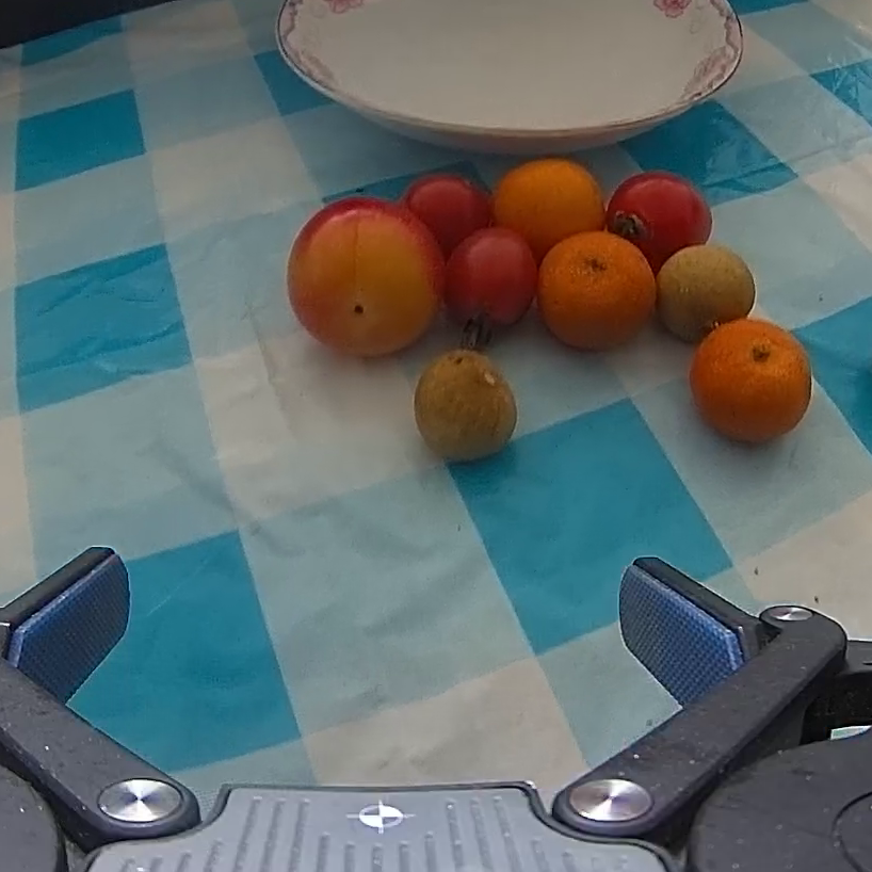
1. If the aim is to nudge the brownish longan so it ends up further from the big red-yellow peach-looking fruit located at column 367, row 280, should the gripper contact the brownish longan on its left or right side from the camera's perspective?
Left
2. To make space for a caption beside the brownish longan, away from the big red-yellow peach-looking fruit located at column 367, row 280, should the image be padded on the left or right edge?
Right
